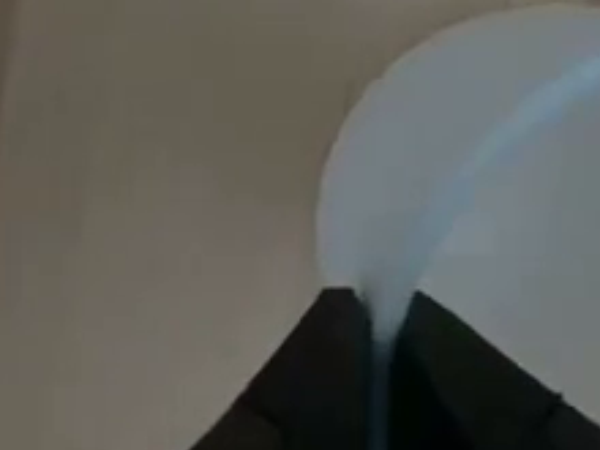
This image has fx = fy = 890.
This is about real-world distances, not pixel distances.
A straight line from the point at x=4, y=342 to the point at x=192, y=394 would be 0.040 meters long.
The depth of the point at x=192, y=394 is 0.187 meters.
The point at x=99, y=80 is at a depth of 0.169 meters.
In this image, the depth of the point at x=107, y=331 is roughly 0.182 meters.
